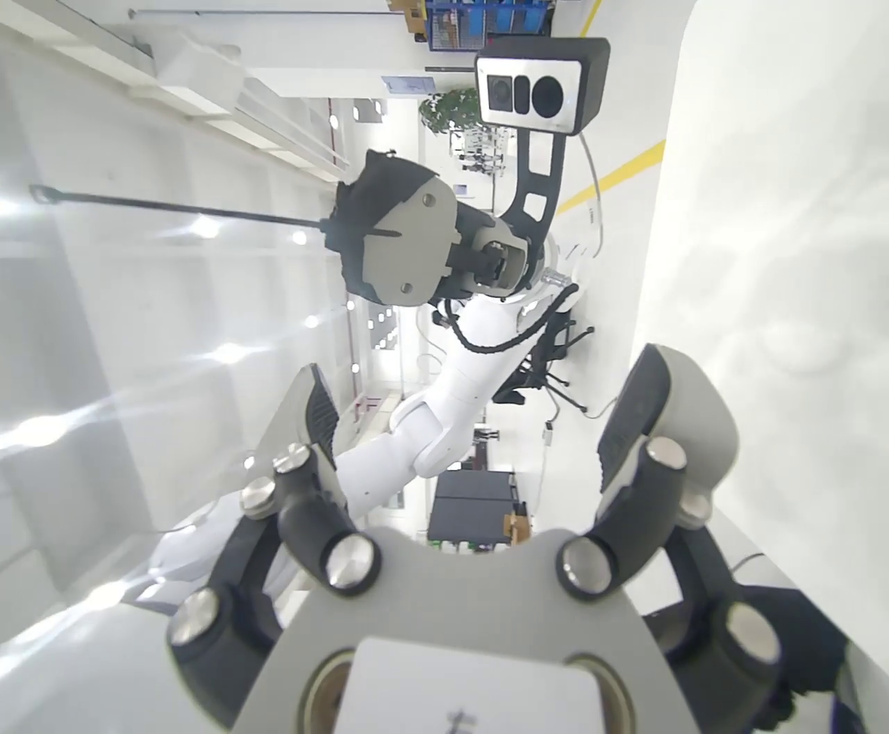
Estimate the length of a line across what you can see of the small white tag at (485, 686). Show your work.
True span ≈ 3.8 cm
Edge pixels: (346, 686), (597, 686)
Apparent span = 597 - 346 = 251 px
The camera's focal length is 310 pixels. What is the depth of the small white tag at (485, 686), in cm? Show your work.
Distance = focal length · true span / apparent span = 310 · 3.8 / 251 = 4.7 cm
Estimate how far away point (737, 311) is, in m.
0.313
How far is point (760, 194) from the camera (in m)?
0.296
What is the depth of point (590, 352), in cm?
248.6
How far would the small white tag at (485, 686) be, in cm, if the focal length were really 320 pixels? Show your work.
Distance = focal length · true span / apparent span = 320 · 3.8 / 251 = 4.8 cm
